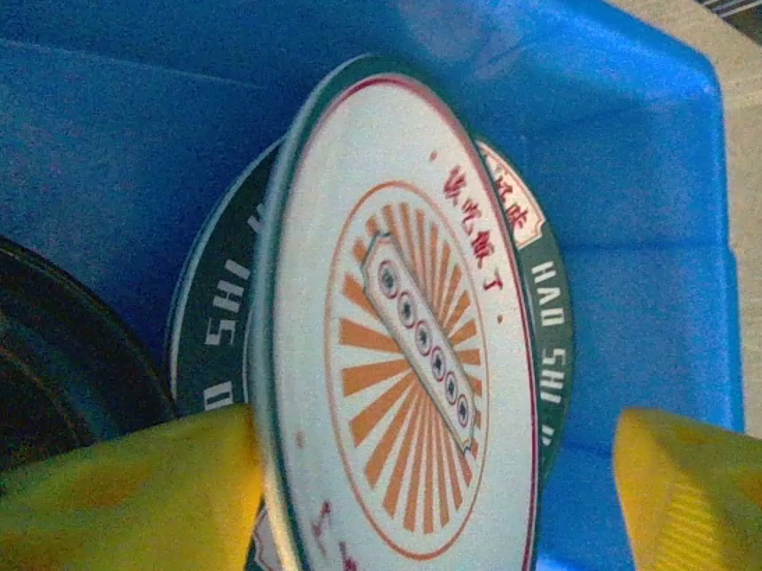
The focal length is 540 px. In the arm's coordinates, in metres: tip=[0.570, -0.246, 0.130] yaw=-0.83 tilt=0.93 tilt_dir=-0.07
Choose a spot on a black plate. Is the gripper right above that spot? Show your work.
Black plate: at (56, 334)
Going straight down, the gripper lands at: (235, 379)
Gap right in the image: about -0.045 m
Gap up in the image: about 0.015 m
Image right, in the arm's axes = (cos(yaw), sin(yaw)) = (cos(-0.83), sin(-0.83)) = (0.675, -0.738)
Image up, in the arm's axes = (-sin(yaw), cos(yaw)) = (0.738, 0.675)
Move = gap right * image right + gap up * image up = -0.045 * (0.675, -0.738) + 0.015 * (0.738, 0.675) = (-0.019, 0.043) m
New position = tip + move = (0.570, -0.246) + (-0.019, 0.043) = (0.551, -0.203) m
Distance to move = sqrt((-0.019)^2 + 0.043^2) = 0.047 m
Lined up (within 0.02 m)? 0.047 >= 0.02, so no
